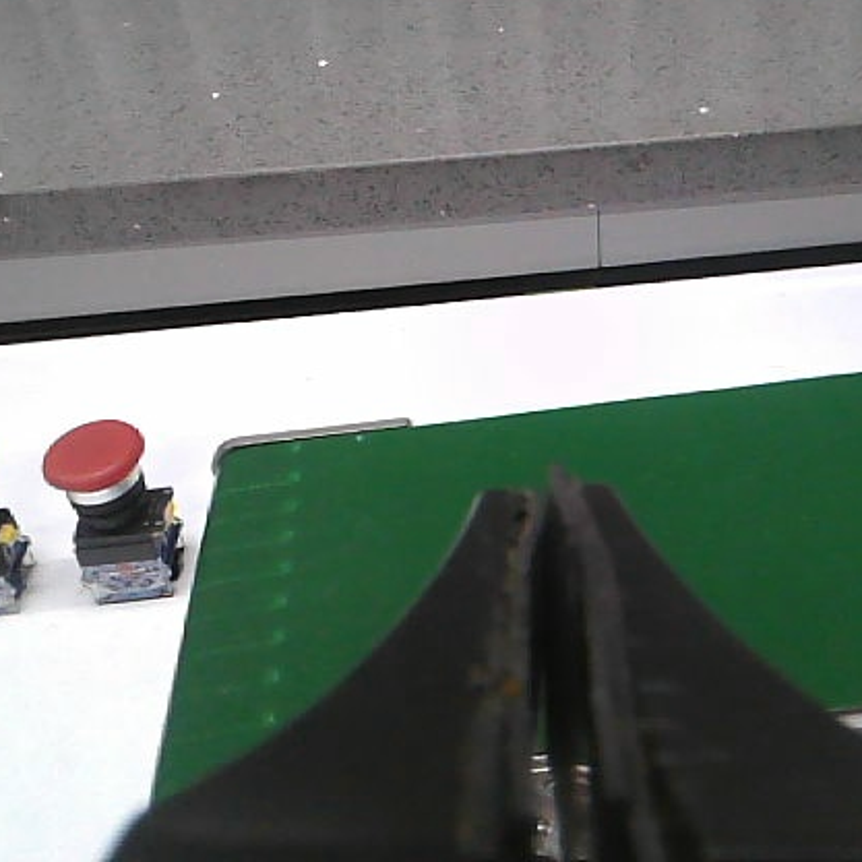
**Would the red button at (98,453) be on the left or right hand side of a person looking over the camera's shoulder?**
left

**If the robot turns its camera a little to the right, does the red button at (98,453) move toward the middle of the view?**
no

